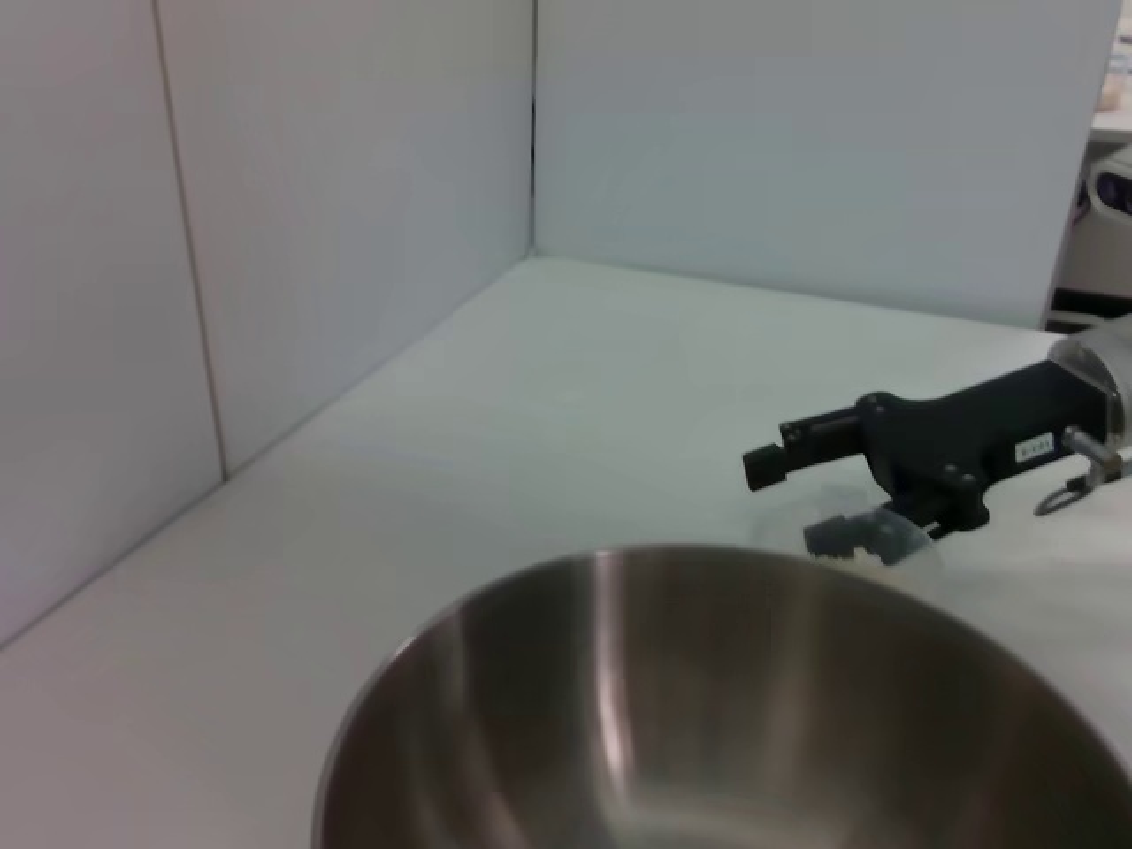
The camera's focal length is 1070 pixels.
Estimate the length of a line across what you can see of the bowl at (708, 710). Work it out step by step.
Physical span ≈ 21.5 cm
Opposite edges: (359, 696), (1063, 696)
Span in pixels = 1063 - 359 = 704 px
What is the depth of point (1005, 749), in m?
0.348
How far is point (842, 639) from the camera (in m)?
0.390
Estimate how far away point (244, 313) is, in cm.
56.8
